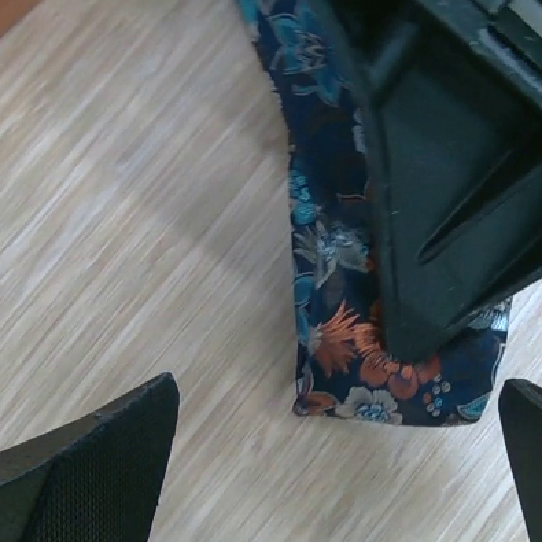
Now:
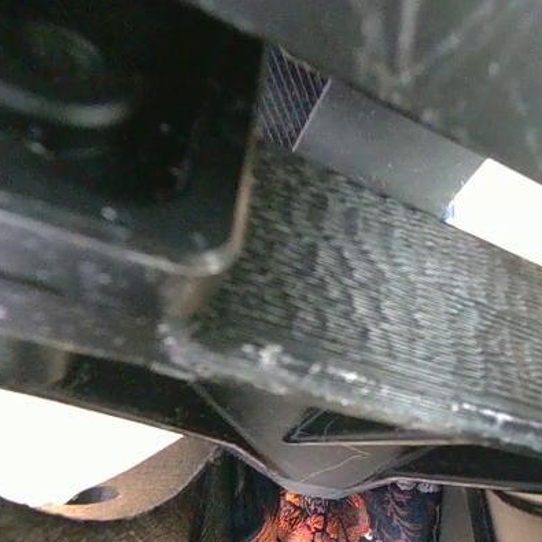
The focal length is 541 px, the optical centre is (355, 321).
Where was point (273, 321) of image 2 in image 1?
out of view
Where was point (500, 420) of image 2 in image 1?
moved
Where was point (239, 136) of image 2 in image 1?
out of view
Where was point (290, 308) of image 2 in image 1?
out of view
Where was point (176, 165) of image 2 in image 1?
out of view
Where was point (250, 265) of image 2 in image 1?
out of view
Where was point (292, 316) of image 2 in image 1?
out of view
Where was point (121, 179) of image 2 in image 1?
out of view
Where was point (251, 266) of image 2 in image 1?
out of view
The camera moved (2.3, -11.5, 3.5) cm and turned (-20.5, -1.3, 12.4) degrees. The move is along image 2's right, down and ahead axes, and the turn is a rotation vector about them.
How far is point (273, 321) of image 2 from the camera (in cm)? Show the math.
In image 1: out of view, so can't triangulate
Estimated depth ≈ 3.9 cm
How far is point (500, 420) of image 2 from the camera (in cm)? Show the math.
In image 1: it moved, so can't triangulate
Estimated depth ≈ 4.5 cm
